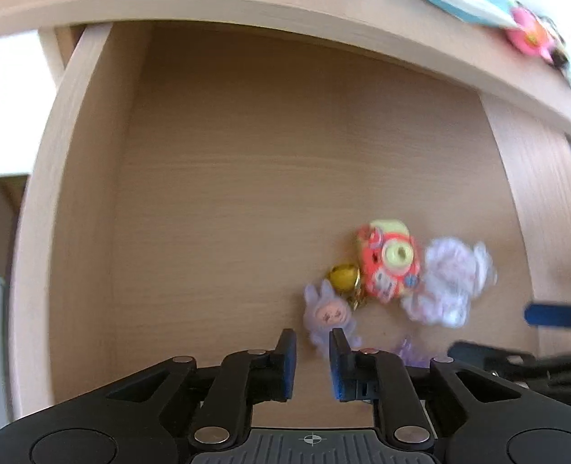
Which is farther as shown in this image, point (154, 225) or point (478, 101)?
point (478, 101)

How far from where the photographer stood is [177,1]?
0.414 ft

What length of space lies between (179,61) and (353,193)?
0.185 m

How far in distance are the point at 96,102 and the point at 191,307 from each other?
0.134m

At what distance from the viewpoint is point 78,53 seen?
0.128 metres

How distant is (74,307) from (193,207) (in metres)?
0.112

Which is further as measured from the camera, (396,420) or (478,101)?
(478,101)

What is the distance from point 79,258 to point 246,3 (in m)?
0.142

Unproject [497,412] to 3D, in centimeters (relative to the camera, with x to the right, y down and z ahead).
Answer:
(4.6, 3.9, 5.6)

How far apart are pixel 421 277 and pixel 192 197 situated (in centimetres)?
17.6

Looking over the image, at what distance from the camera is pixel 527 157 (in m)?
0.298

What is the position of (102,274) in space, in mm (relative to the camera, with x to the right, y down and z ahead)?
(-108, 23, 177)

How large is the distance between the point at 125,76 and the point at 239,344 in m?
0.196

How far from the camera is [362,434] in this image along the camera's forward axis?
0.057 m

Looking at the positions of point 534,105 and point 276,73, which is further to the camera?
point 276,73

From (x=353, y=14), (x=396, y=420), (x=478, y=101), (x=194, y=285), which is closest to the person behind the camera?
(x=396, y=420)

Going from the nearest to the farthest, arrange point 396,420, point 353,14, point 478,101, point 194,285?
1. point 396,420
2. point 353,14
3. point 194,285
4. point 478,101

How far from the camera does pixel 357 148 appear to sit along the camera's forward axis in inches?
10.76

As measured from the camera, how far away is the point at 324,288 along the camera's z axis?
0.745ft

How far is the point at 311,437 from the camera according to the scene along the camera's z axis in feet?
0.188

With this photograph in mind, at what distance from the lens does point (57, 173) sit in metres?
0.115

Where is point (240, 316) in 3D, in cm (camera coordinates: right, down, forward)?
(-2.9, 5.4, 21.2)

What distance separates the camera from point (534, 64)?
0.683ft
